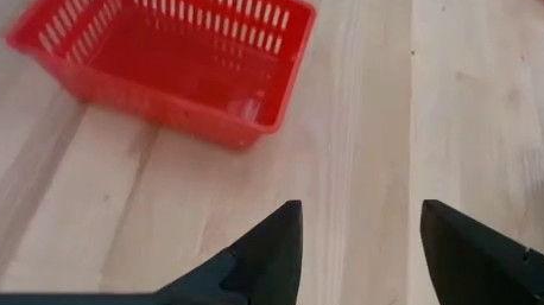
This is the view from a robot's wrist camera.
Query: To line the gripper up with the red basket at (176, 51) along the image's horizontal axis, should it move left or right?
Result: left
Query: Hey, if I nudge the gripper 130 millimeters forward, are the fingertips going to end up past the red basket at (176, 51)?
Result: no
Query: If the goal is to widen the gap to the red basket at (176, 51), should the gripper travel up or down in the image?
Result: down
